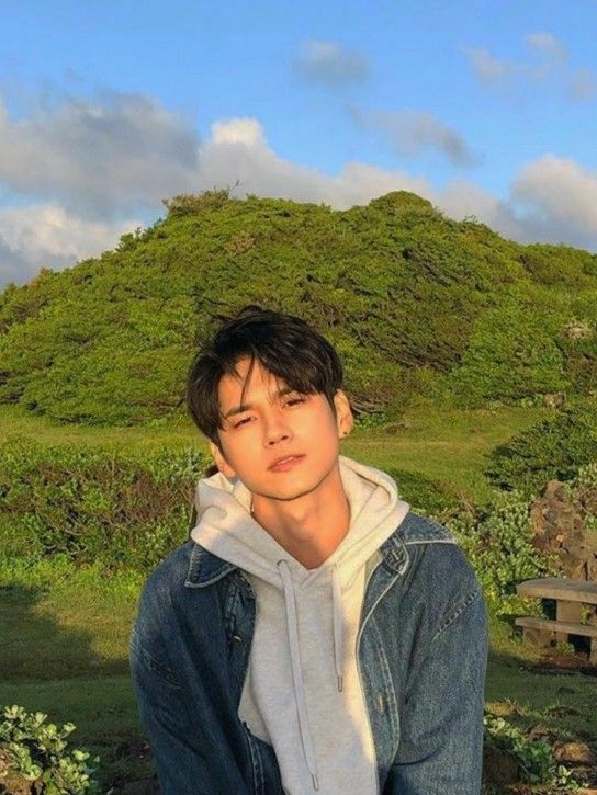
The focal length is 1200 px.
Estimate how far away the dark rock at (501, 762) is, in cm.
512.1
